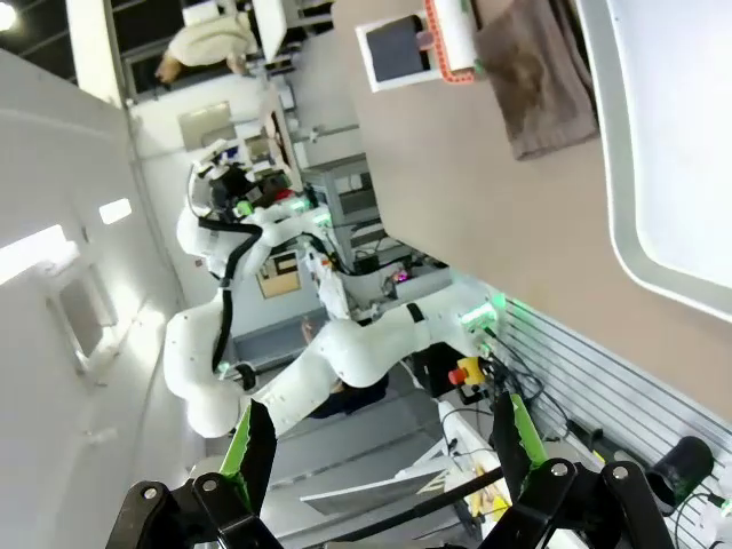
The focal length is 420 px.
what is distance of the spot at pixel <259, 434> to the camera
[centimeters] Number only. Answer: 12.0
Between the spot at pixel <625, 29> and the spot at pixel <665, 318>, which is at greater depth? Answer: spot at pixel <665, 318>
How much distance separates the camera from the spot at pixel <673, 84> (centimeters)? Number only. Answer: 21.0
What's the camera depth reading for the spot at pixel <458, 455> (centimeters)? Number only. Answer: 100.6
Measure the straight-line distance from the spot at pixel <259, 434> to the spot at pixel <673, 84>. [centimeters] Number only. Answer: 33.3
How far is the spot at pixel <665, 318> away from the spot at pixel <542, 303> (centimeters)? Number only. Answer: 19.3
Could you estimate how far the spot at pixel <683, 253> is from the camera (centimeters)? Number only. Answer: 25.7
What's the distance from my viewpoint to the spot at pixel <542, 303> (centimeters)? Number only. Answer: 48.4
